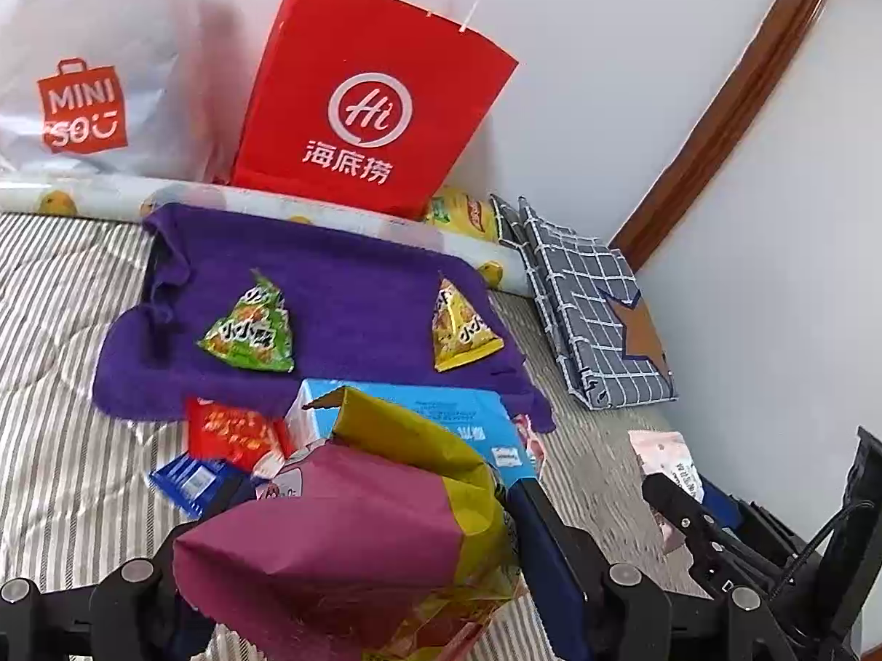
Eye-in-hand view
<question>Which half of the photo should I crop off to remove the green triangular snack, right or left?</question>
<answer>left</answer>
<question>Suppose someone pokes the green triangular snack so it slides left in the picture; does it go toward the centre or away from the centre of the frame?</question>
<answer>away from the centre</answer>
